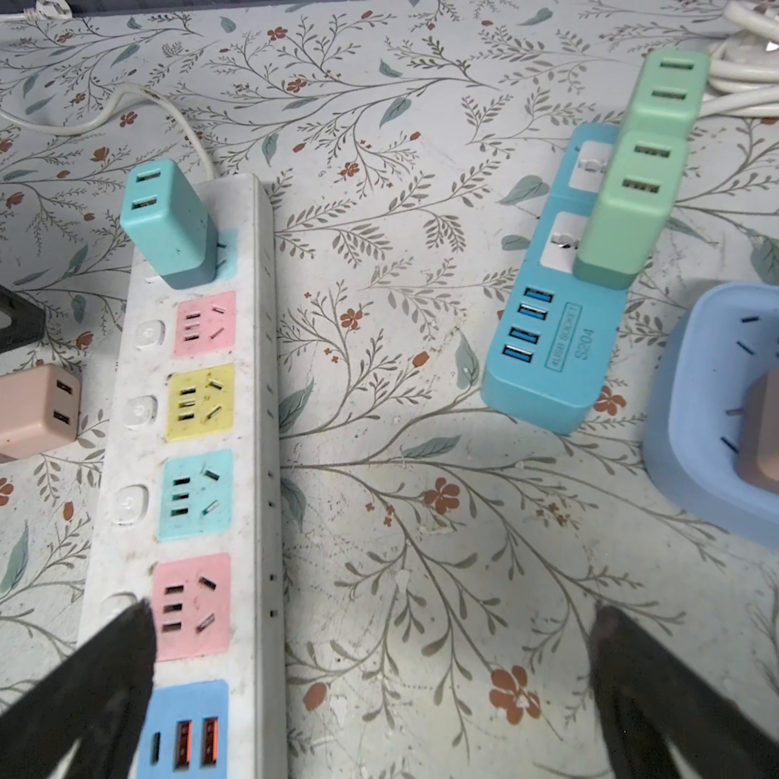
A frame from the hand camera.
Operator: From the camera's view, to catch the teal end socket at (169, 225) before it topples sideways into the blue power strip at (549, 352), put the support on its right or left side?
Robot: right
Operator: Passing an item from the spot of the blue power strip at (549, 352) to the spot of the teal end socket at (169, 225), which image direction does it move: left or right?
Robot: left
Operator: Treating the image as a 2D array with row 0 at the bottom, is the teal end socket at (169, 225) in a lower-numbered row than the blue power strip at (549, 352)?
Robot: no
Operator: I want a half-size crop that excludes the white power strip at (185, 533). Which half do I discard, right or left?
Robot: left
